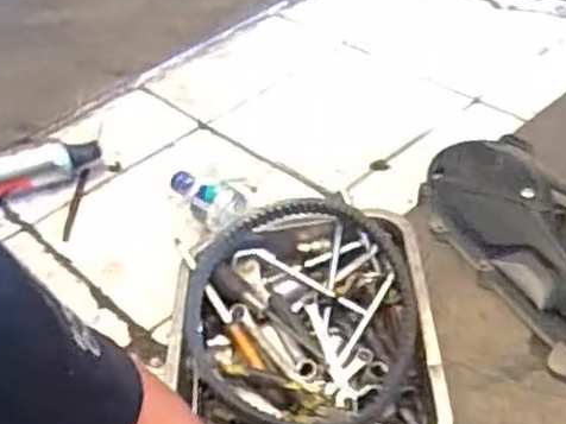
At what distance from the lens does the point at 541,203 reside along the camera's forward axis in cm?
92.5

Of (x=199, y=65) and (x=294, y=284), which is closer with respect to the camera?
(x=294, y=284)

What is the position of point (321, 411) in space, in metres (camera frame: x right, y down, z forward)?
(0.038, 0.192, 0.780)

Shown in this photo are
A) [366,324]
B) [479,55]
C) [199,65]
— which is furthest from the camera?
[199,65]

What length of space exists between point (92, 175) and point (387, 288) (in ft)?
1.858

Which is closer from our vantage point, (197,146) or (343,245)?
(343,245)

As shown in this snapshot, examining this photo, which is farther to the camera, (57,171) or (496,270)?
(57,171)

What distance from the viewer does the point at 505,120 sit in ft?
4.021

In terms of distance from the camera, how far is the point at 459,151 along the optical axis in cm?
105.2

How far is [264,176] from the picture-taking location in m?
1.221

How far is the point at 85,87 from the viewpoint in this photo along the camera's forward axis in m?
1.477

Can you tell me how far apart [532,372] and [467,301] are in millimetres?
115

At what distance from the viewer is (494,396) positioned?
82.2 cm

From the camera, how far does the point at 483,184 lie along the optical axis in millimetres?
990

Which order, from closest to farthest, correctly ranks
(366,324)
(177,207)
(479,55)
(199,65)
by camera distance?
(366,324), (177,207), (479,55), (199,65)

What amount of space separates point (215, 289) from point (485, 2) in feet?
2.854

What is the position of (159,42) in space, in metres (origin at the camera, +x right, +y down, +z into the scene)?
(-0.245, -0.344, 1.689)

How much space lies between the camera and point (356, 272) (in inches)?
36.47

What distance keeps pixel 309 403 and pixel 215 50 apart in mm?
910

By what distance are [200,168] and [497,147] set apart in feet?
1.526

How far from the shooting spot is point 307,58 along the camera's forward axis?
5.037 ft

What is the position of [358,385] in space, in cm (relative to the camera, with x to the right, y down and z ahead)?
(7.7, 17.6, 81.8)

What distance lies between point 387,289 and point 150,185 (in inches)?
19.10
